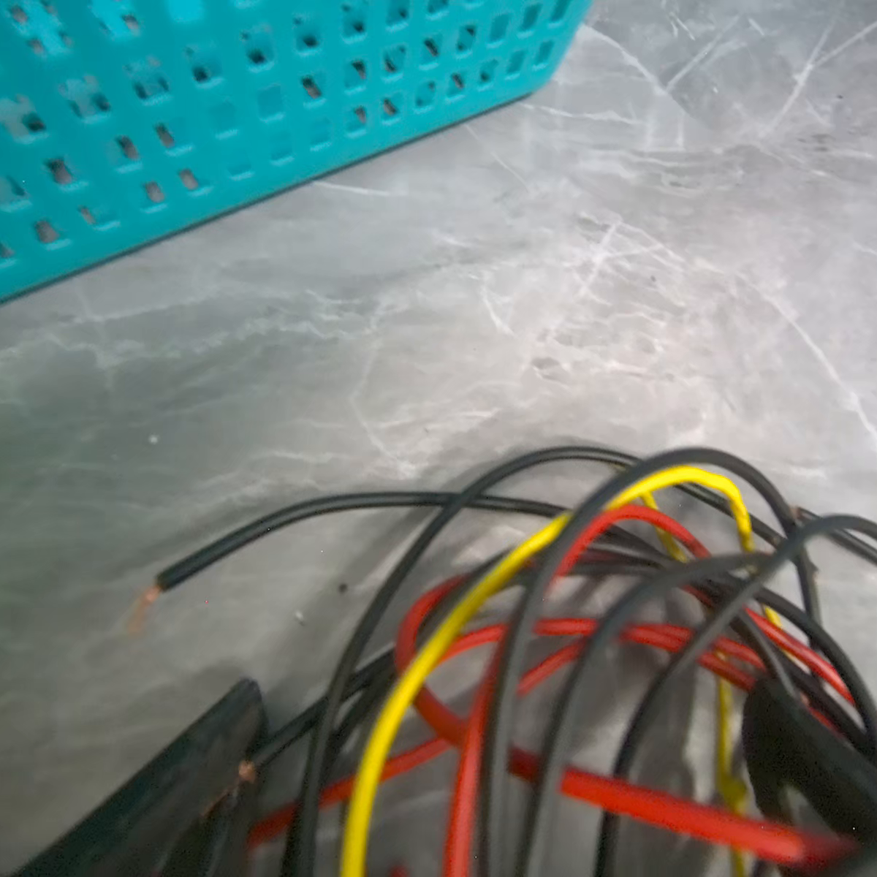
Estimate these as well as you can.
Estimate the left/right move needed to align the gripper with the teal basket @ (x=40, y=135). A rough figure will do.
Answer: 3 in to the left
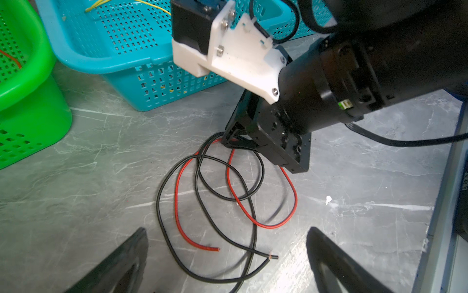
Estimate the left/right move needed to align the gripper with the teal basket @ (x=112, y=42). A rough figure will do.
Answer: 8 in to the left
